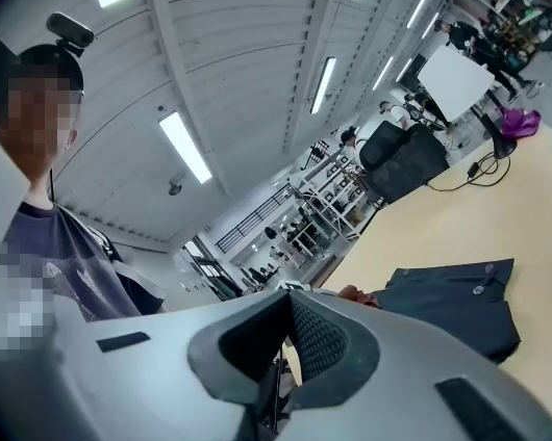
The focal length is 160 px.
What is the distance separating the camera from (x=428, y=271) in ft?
0.861

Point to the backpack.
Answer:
(461, 306)

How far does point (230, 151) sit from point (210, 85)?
4.132 feet

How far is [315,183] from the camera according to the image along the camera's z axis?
3504 millimetres

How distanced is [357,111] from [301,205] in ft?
11.881

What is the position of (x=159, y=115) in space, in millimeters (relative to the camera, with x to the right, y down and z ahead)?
(-1285, -1112, 1322)

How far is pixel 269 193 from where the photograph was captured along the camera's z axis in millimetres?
4157

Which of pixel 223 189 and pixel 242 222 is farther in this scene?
pixel 242 222

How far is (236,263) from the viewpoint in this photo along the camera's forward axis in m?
3.994

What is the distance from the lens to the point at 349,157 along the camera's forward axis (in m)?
3.656

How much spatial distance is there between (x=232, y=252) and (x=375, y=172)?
3.756m

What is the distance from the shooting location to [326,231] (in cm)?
381.6

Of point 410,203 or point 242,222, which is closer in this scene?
point 410,203

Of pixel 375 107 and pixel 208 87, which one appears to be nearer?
pixel 208 87

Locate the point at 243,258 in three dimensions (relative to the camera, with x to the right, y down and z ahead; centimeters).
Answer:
(-85.7, 98.5, 402.8)

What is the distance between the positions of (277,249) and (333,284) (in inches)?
130.97

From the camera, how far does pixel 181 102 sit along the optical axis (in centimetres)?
132.7

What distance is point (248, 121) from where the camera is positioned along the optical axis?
235.9 centimetres
